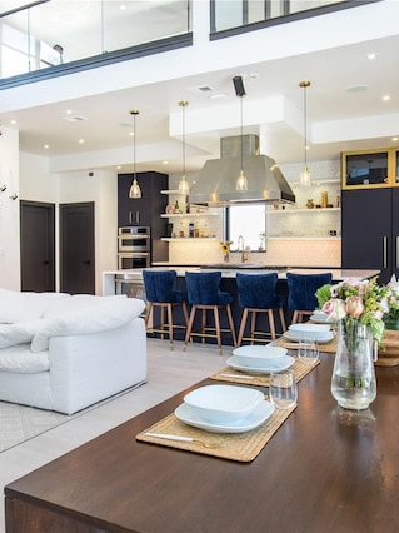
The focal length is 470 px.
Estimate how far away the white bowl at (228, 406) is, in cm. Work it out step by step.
Endpoints: (183, 400), (263, 400)
Physical span ≈ 22.7 cm
Span in the image = 263 - 183 = 80 px
Distance from the camera = focal length × physical span / span in the image = 470 × 22.7 / 80 = 133.4 cm
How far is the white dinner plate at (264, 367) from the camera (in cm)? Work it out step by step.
Endpoints: (226, 365), (293, 364)
Physical span ≈ 24.8 cm
Span in the image = √((293 - 226)² + (365 - 364)²) = 67 px
Distance from the camera = focal length × physical span / span in the image = 470 × 24.8 / 67 = 174.0 cm
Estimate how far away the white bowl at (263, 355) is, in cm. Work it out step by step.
Endpoints: (232, 353), (287, 353)
Physical span ≈ 21.0 cm
Span in the image = 287 - 232 = 55 px
Distance from the camera = focal length × physical span / span in the image = 470 × 21.0 / 55 = 179.5 cm
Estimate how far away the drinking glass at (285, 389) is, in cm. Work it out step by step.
Endpoints: (283, 370), (283, 408)
Physical span ≈ 11.0 cm
Span in the image = 408 - 370 = 38 px
Distance from the camera = focal length × physical span / span in the image = 470 × 11.0 / 38 = 136.1 cm
